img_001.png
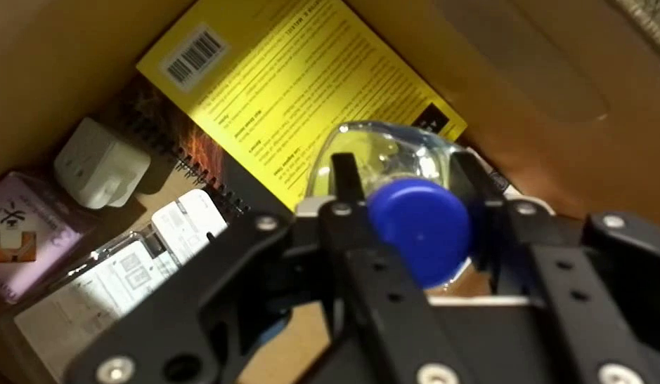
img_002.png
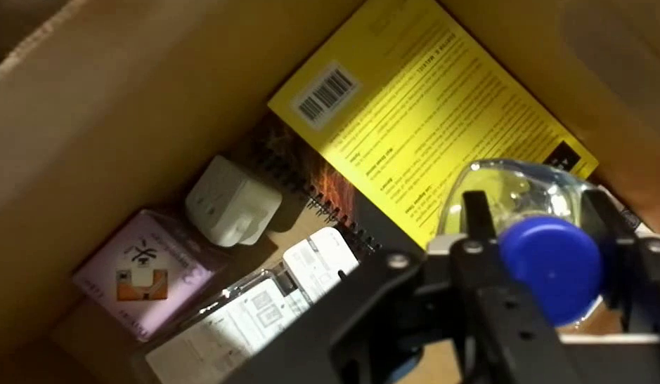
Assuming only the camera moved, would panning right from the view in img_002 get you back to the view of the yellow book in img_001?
yes

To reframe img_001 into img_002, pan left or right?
left

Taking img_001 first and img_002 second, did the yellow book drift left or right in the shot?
right

